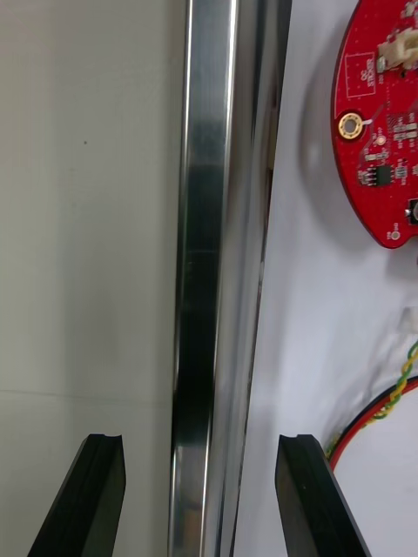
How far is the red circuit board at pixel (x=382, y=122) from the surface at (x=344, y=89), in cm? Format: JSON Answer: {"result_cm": 1.3}
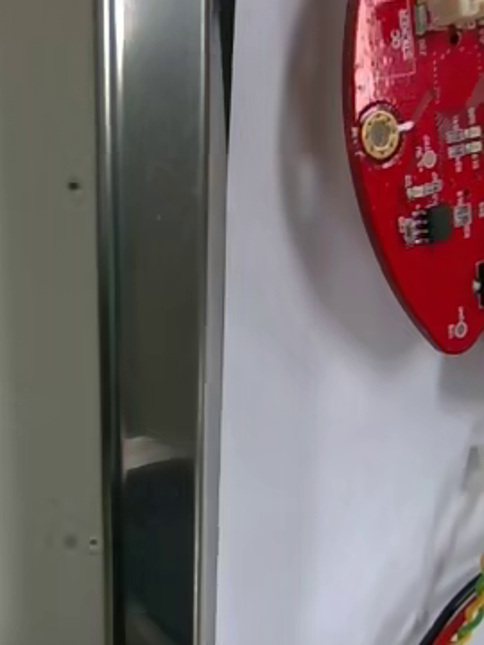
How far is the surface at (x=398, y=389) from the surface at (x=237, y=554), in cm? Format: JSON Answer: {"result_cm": 4.6}
